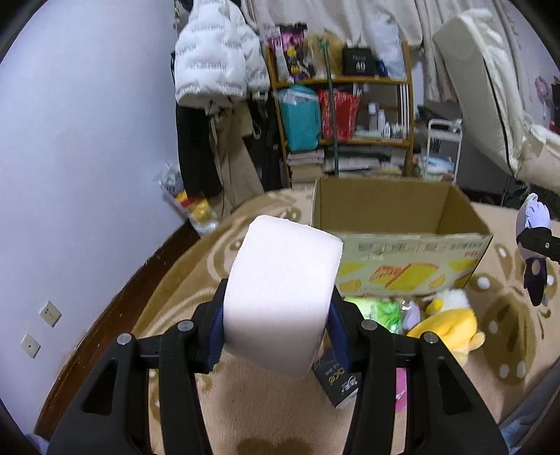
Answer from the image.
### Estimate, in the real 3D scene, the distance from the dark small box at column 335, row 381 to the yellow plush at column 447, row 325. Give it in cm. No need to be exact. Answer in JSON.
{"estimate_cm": 13}

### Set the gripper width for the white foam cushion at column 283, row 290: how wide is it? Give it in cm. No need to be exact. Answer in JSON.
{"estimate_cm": 5}

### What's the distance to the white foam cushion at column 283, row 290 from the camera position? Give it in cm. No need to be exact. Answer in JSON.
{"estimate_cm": 9}

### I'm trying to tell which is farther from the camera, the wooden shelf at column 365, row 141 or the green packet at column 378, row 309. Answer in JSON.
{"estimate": "wooden shelf"}

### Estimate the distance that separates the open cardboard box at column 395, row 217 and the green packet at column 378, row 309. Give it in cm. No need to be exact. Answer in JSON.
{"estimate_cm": 19}

